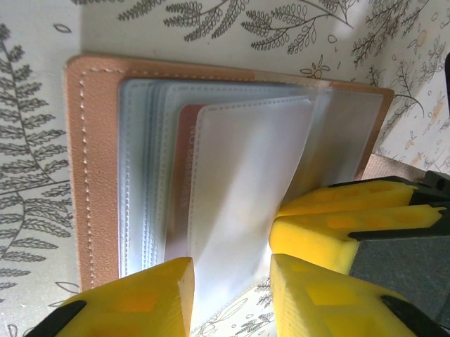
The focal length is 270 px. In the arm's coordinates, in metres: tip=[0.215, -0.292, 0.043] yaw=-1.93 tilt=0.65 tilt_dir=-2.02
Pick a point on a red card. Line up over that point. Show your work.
Red card: pixel (183, 182)
Spot straight below the gripper: (199, 235)
Error right in the picture ≈ -0.004 m
Error up in the picture ≈ 0.025 m
Picture right, in the arm's axes = (cos(yaw), sin(yaw)) = (cos(-1.93), sin(-1.93)) = (-0.352, -0.936)
Picture up, in the arm's axes = (-sin(yaw), cos(yaw)) = (0.936, -0.352)
Move = error right * picture right + error up * picture up = -0.004 * (-0.352, -0.936) + 0.025 * (0.936, -0.352) = (0.025, -0.005) m
New position = tip + move = (0.215, -0.292) + (0.025, -0.005) = (0.240, -0.297) m
Distance to move = sqrt(0.025^2 + (-0.005)^2) = 0.025 m
Already lined up (within 0.02 m)? 0.025 >= 0.02, so no
